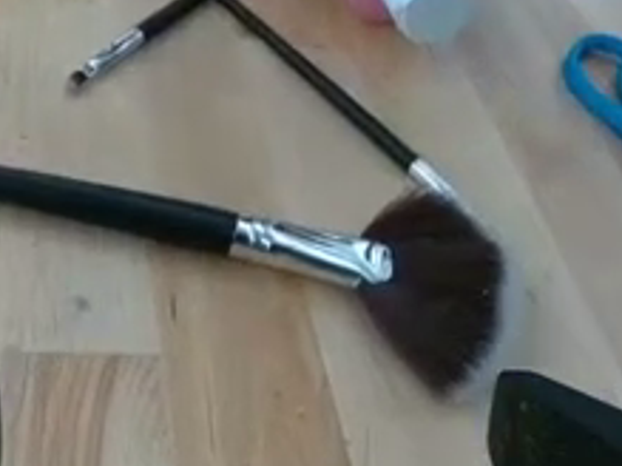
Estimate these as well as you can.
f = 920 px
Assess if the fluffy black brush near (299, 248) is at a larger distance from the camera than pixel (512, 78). No.
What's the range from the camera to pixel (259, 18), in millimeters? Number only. 335
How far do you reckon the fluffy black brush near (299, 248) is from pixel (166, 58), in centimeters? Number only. 9.8
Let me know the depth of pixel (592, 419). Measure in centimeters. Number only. 9.5
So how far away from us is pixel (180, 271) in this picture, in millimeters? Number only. 245
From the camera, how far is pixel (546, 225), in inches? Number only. 12.0
